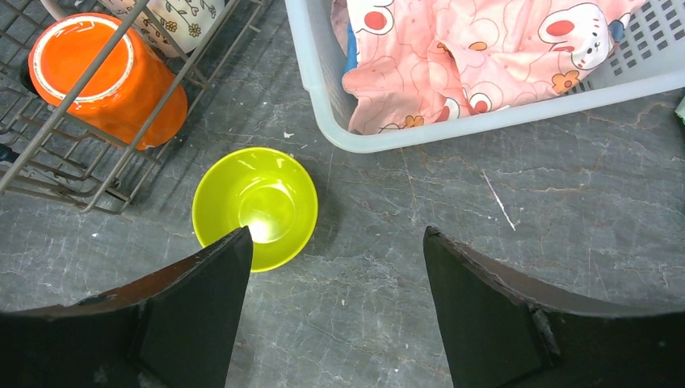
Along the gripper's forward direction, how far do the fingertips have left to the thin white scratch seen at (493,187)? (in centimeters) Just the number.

15.3

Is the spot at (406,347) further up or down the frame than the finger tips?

down

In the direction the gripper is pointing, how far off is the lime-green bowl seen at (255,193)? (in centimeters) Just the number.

14.5

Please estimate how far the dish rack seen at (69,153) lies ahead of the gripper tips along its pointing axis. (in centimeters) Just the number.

17.6

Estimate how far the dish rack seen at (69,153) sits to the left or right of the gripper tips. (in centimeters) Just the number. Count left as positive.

27.8

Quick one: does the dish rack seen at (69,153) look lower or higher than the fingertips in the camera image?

higher

